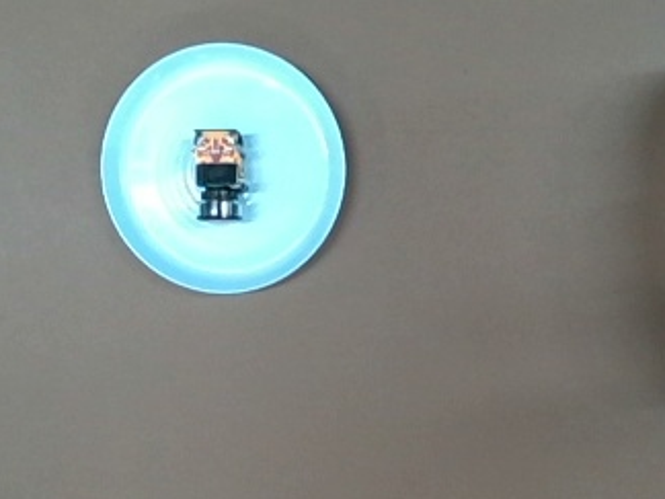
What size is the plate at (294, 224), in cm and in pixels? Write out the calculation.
True size ≈ 18.6 cm
Edge pixels: (224, 44), (224, 294)
Size in pixels = 294 − 44 = 250 px
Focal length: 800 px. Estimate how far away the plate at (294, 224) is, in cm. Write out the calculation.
Depth = focal length × true size / size in pixels = 800 × 18.6 / 250 = 59.5 cm
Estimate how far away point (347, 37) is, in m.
0.600
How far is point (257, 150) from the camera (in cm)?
60.5
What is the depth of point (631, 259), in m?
0.614
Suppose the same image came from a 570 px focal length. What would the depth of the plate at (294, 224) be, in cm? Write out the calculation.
Depth = focal length × true size / size in pixels = 570 × 18.6 / 250 = 42.4 cm
